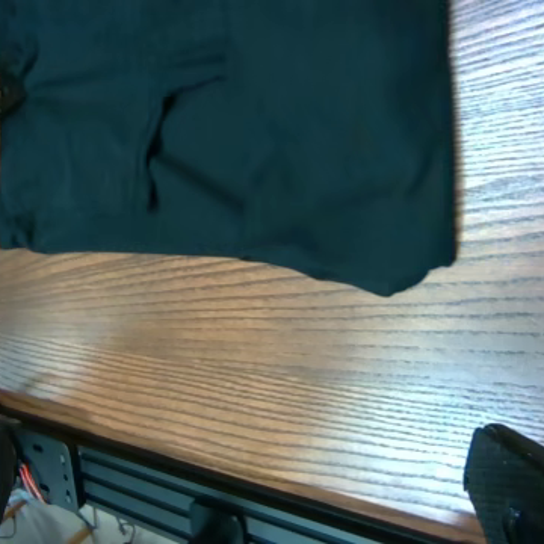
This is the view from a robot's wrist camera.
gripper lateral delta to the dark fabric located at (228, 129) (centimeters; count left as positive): +0.8
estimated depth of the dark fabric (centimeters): 30.0
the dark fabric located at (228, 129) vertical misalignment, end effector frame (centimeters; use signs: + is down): -2.5
